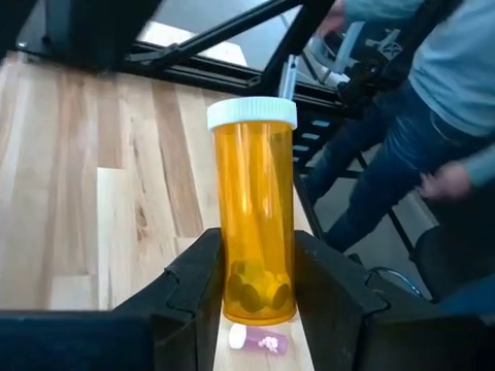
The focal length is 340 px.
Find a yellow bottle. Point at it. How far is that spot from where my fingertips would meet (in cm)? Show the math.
Where the fingertips would meet: at (262, 246), depth ~ 11.0 cm
Yellow bottle: at (252, 123), depth ~ 9.3 cm
Forward = object depth - fingertip depth = 9.3 - 11.0 = -1.7 cm
Right of the fingertips ~ -0.4 cm
Down from the fingertips ~ -3.7 cm
Total distance = sqrt(forward**2 + right**2 + down**2) = sqrt((-1.7)**2 + (-0.4)**2 + (-3.7)**2) = 4.1 cm
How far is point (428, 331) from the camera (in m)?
0.044
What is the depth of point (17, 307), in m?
0.308
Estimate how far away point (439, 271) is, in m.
1.116
